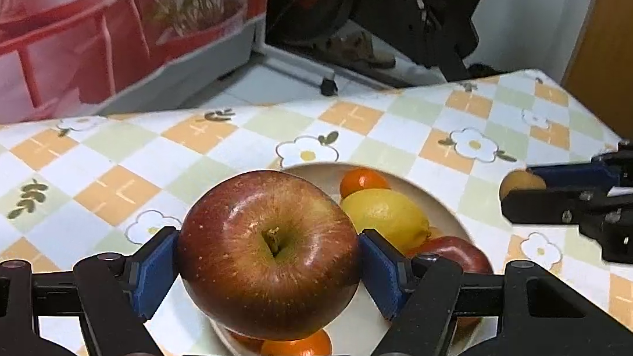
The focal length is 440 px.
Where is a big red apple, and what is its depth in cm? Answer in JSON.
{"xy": [271, 255], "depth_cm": 13.1}
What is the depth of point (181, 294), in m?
0.281
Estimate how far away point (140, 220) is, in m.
0.331
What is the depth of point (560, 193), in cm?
16.6
